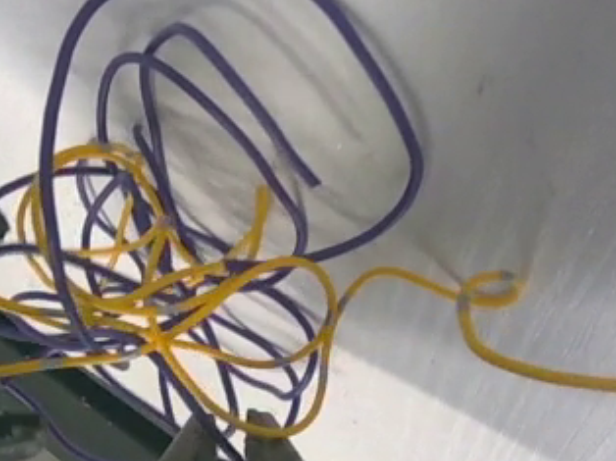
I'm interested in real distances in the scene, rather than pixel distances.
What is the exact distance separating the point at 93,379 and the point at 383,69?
0.247 meters

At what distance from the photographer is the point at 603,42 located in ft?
0.290

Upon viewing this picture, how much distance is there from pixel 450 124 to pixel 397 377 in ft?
0.213

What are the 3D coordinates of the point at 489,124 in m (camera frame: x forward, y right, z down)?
(0.104, 0.023, -0.013)

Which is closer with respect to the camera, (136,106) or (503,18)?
(503,18)

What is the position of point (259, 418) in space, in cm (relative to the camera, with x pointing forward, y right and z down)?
(13.9, -0.9, 3.5)

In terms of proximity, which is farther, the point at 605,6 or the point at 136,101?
the point at 136,101

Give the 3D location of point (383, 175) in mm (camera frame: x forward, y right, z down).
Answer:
(122, 11, -8)

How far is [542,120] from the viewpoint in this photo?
0.324 feet

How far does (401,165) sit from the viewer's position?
118 mm

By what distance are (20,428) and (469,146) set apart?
8.1 centimetres

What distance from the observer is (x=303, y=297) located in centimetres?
16.0

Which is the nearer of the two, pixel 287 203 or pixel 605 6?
pixel 605 6

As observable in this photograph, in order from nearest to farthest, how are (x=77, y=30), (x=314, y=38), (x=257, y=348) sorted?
(x=314, y=38)
(x=77, y=30)
(x=257, y=348)

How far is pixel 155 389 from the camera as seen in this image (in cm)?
26.5

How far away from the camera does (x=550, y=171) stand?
0.337ft

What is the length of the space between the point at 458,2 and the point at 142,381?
0.206 m

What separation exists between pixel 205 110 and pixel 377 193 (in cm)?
3.6

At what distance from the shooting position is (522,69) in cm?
9.6

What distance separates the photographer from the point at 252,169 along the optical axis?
14.2 centimetres

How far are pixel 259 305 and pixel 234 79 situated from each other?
2.42 inches

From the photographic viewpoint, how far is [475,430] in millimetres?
150

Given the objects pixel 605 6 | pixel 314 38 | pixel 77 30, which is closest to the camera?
pixel 605 6
